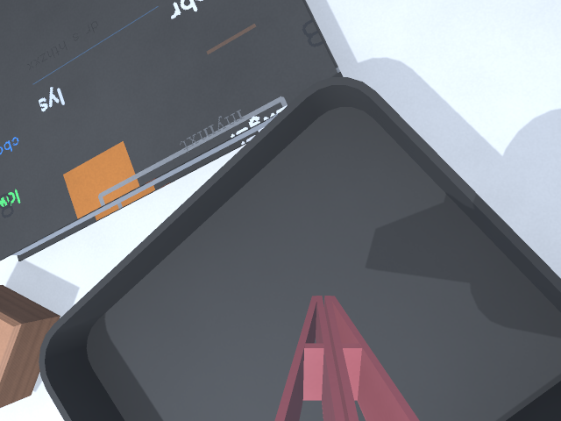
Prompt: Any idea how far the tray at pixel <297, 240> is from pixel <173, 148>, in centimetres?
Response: ~5.2 centimetres.

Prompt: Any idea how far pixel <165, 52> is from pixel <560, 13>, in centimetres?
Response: ~12.5 centimetres.

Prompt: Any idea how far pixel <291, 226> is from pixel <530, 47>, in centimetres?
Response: ~9.0 centimetres.

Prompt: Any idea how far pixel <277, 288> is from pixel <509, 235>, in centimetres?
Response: ~6.9 centimetres.

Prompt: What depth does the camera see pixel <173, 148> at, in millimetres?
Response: ~143 millimetres.

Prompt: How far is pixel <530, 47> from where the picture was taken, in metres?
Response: ~0.127 metres.

